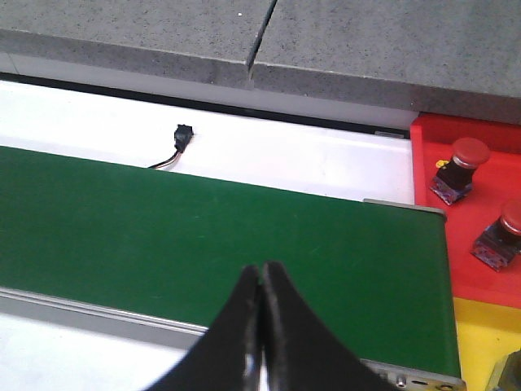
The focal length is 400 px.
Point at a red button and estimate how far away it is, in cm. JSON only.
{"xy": [470, 151], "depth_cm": 42.7}
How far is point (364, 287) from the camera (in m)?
0.34
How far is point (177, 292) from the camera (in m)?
0.34
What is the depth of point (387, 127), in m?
0.55
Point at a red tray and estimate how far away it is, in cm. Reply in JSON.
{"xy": [496, 179], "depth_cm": 50.3}
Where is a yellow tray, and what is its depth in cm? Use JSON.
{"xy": [489, 327], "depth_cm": 38.3}
